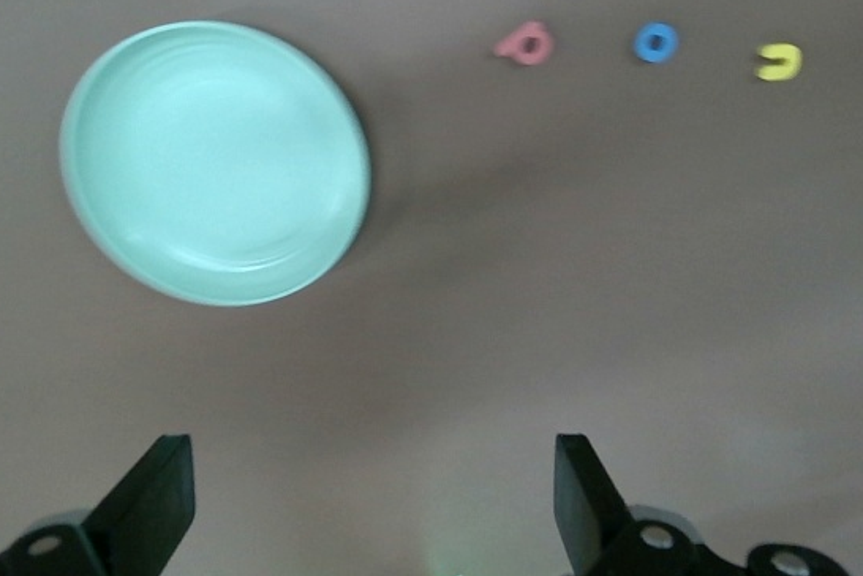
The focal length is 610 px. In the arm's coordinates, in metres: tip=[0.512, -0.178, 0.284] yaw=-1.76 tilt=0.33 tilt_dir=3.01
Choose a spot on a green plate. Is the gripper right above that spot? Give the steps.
Green plate: at (217, 165)
Going straight down, the gripper lands at: (389, 139)
Gap right in the image: about -0.120 m
Gap up in the image: about -0.013 m
Image right, in the arm's axes = (cos(yaw), sin(yaw)) = (cos(-1.76), sin(-1.76)) = (-0.188, -0.982)
Image up, in the arm's axes = (-sin(yaw), cos(yaw)) = (0.982, -0.188)
Move = gap right * image right + gap up * image up = -0.120 * (-0.188, -0.982) + (-0.013) * (0.982, -0.188) = (0.010, 0.120) m
Goal = tip + move = (0.512, -0.178) + (0.010, 0.120) = (0.522, -0.058) m
Length of the move = sqrt(0.010^2 + 0.120^2) = 0.120 m
Lined up (within 0.02 m)? 0.120 >= 0.02, so no
